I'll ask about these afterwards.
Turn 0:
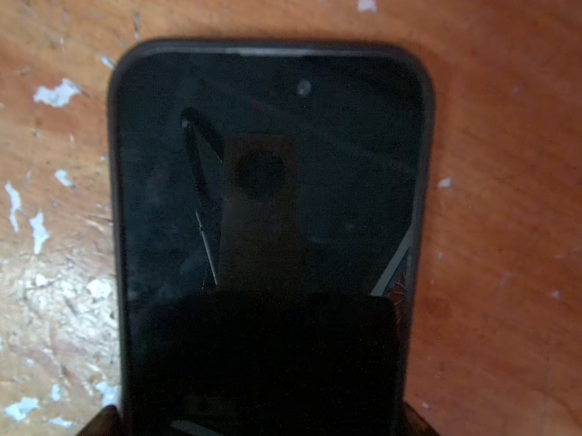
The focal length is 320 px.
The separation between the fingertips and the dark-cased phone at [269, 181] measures 6.6 cm.
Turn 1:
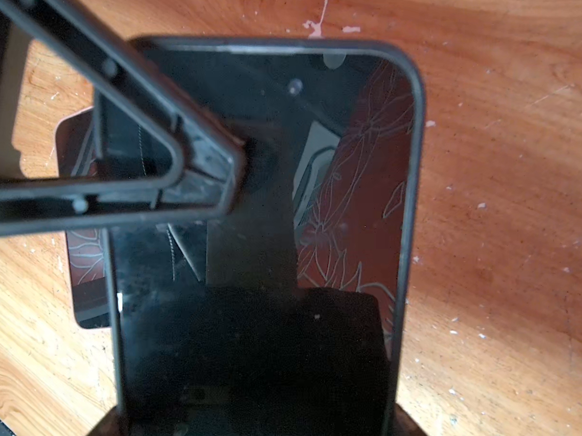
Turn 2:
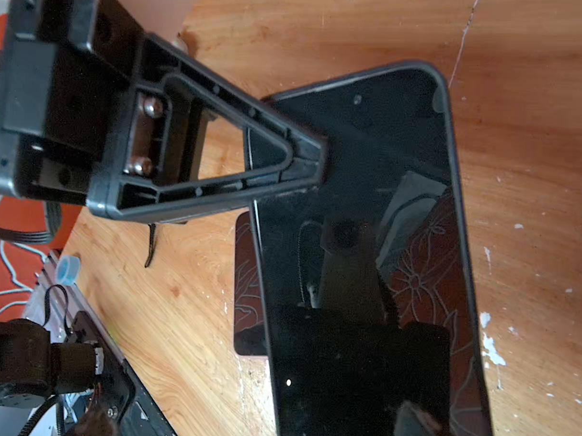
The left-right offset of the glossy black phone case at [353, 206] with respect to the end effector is 3.6 cm right.
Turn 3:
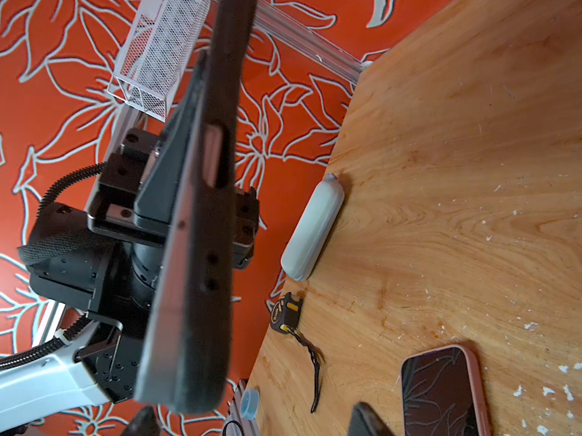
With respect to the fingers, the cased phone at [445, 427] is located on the right.
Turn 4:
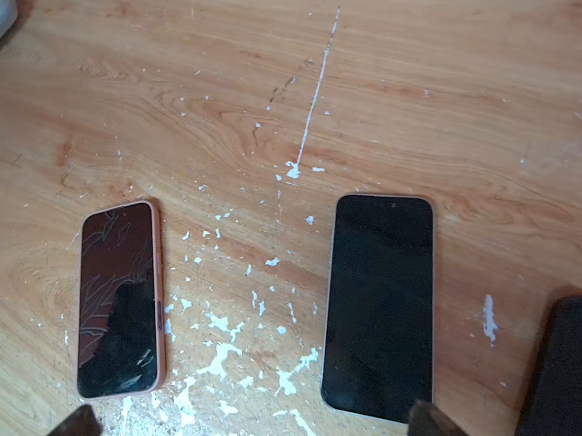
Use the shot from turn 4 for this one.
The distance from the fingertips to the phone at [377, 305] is 15.7 cm.
